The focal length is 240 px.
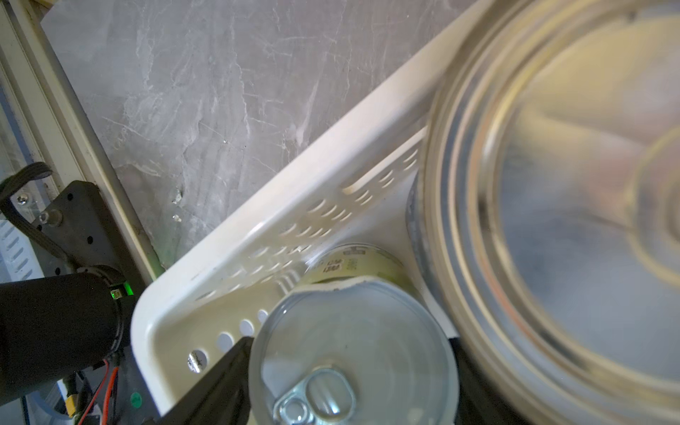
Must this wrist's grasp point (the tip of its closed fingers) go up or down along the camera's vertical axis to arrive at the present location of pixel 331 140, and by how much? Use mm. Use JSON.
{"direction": "up", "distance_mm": 73}

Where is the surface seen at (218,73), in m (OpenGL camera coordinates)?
(-0.100, 0.102, -0.185)

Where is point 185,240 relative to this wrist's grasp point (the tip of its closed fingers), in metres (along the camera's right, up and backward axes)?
(-0.125, 0.031, -0.089)

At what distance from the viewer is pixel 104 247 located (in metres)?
0.183

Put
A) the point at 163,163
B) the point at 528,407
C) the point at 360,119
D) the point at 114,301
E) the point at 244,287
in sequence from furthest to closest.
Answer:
the point at 163,163 → the point at 114,301 → the point at 244,287 → the point at 360,119 → the point at 528,407

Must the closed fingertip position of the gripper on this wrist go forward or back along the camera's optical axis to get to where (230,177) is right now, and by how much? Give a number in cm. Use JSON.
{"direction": "forward", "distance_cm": 8.4}

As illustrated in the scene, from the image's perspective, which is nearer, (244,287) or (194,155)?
(244,287)

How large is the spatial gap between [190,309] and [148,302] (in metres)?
0.015

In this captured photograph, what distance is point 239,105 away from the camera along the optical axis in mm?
180

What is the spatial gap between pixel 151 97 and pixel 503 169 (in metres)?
0.259

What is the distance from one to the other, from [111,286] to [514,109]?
0.246m

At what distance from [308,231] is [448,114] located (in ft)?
0.268

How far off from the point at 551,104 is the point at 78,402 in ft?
0.982

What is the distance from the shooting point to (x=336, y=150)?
0.254 feet

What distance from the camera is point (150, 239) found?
190mm

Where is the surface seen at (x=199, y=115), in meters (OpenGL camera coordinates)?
(-0.115, 0.072, -0.187)

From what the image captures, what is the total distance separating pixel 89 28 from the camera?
215 mm

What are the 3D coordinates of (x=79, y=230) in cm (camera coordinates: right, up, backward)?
(-21.1, -1.2, -18.8)

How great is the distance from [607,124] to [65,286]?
26.2 centimetres

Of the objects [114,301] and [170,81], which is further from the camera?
[170,81]

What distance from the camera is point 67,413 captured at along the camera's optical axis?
17.0 centimetres

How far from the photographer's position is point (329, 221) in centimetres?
12.3

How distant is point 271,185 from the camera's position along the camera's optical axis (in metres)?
0.081

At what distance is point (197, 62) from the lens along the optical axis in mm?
190

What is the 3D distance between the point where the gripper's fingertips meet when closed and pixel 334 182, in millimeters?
62

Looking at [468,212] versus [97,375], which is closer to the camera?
[468,212]

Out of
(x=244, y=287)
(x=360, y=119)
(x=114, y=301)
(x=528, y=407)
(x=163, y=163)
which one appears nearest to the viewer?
(x=528, y=407)
